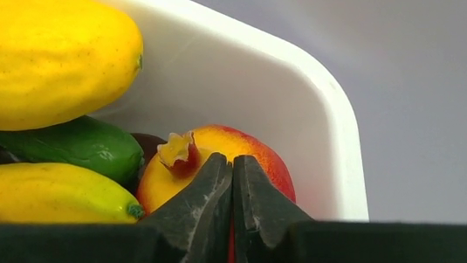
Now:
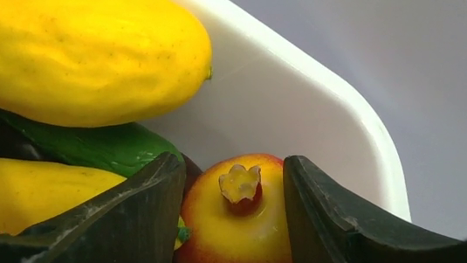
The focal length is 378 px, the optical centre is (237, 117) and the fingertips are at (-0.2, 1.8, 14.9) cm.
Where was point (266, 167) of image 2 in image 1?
[208, 134]
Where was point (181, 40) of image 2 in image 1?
[99, 36]
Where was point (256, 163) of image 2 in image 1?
[197, 135]
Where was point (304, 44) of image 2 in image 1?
[242, 15]
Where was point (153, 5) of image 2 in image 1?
[70, 8]
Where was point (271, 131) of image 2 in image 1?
[229, 102]
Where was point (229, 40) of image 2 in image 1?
[165, 26]
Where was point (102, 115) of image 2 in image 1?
[39, 116]
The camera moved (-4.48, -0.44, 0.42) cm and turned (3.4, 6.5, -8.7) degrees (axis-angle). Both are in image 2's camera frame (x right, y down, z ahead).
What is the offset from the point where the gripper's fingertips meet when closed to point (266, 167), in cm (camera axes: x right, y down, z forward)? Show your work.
Same point in image 1: (208, 134)
Lens distortion: small
With the camera's turn undone = (208, 134) rotated by (-3.4, -6.5, 8.7) degrees = (160, 149)
Disparity in x = 160 - 266 = -106 px
Pixels from centre = 160 - 237 = -77 px
Depth = (focal length * move right - pixels from centre * move ahead) / disparity = (378 * (-4.48) - (-77) * 0.42) / (-106) = (-1693.44 - (-32.34)) / (-106) = -1661.1 / (-106) = 15.7 cm
Right of the camera = (x - centre x) * depth / focal length = (266 - 237) * 15.7 / 378 = 1.2 cm
Down from the camera = (y - centre y) * depth / focal length = (167 - 117) * 15.7 / 378 = 2.1 cm
From the fingertips = (right, down, depth) - fingertips = (1.2, 2.1, 15.7) - (-0.2, 1.8, 14.9) = (1.4, 0.3, 0.8) cm
Would closing now pinch that exact spot? yes
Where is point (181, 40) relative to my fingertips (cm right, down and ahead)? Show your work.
Same point in image 1: (99, 36)
Lens distortion: small
With the camera's turn undone = (99, 36) rotated by (-3.4, -6.5, 8.7) degrees = (63, 32)
Disparity in x = 63 - 181 = -118 px
Pixels from centre = 63 - 237 = -174 px
Depth = (focal length * move right - pixels from centre * move ahead) / disparity = (378 * (-4.48) - (-174) * 0.42) / (-118) = (-1693.44 - (-73.08)) / (-118) = -1620.36 / (-118) = 13.7 cm
Right of the camera = (x - centre x) * depth / focal length = (181 - 237) * 13.7 / 378 = -2.0 cm
Down from the camera = (y - centre y) * depth / focal length = (40 - 117) * 13.7 / 378 = -2.8 cm
From the fingertips = (right, down, depth) - fingertips = (-2.0, -2.8, 13.7) - (-0.2, 1.8, 14.9) = (-1.8, -4.6, -1.2) cm
Would closing now pinch that exact spot? no
